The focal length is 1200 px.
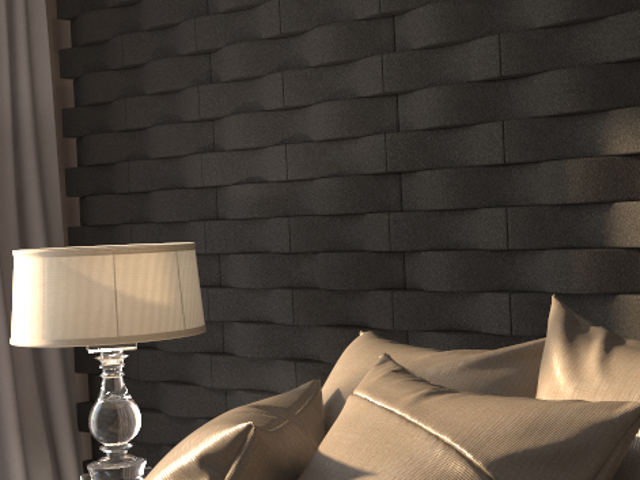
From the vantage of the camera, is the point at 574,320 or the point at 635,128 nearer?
the point at 574,320

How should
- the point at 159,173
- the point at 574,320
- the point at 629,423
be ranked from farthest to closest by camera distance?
1. the point at 159,173
2. the point at 574,320
3. the point at 629,423

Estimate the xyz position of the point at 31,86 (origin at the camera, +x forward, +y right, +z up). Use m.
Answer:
(4.28, -0.95, 0.52)

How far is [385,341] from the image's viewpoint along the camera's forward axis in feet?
7.93

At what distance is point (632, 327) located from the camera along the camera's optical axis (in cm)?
247

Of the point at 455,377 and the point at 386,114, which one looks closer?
the point at 455,377

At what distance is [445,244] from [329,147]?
1.61ft

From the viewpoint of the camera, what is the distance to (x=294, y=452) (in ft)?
6.37

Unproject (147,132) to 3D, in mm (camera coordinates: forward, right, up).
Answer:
(3919, -529, 337)

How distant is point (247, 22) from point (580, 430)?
2.17 metres

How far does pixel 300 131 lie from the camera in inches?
132

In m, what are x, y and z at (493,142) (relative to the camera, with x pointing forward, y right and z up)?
(2.75, 0.40, 0.23)

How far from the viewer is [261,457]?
5.92 feet

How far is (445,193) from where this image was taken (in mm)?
2871

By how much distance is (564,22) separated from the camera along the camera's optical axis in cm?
258

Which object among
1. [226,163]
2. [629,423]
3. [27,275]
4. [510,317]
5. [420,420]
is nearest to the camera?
[629,423]

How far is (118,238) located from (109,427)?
1.09m

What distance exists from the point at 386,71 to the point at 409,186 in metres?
0.29

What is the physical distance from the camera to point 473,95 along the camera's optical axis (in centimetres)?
281

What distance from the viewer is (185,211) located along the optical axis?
3749mm

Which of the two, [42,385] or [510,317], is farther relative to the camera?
[42,385]

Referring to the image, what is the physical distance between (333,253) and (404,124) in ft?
1.34

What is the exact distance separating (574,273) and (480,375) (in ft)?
1.83
